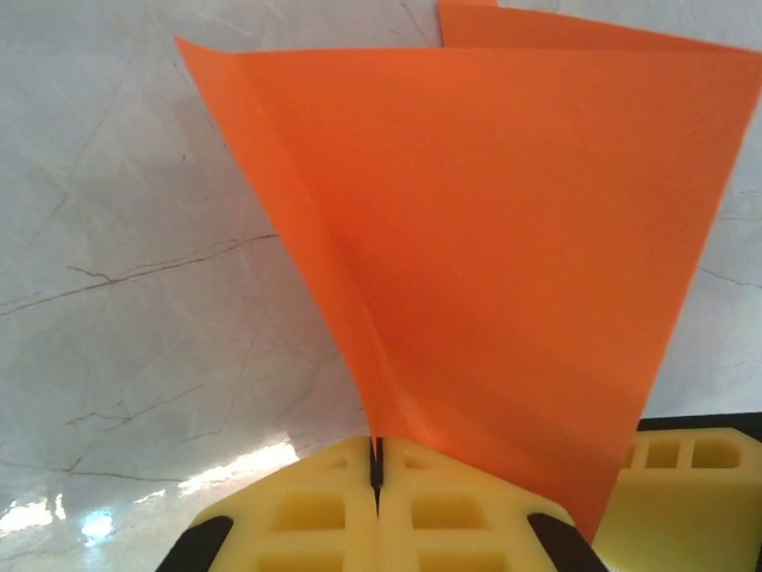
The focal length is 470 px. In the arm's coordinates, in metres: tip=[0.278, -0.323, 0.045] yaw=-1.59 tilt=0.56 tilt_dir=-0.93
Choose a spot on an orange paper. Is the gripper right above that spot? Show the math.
Orange paper: pixel (491, 205)
Going straight down, the gripper lands at: (330, 417)
Gap right in the picture ≈ 0.034 m
Gap up in the picture ≈ 0.051 m
Picture right, in the arm's axes = (cos(yaw), sin(yaw)) = (cos(-1.59), sin(-1.59)) = (-0.019, -1.000)
Picture up, in the arm's axes = (-sin(yaw), cos(yaw)) = (1.000, -0.019)
Move = gap right × picture right + gap up × picture up = 0.034 × (-0.019, -1.000) + 0.051 × (1.000, -0.019) = (0.050, -0.035) m
New position = tip + move = (0.278, -0.323) + (0.050, -0.035) = (0.328, -0.358) m
Distance to move = √(0.050² + (-0.035)²) = 0.061 m
Lined up (within 0.02 m)? 0.061 ≥ 0.02, so no
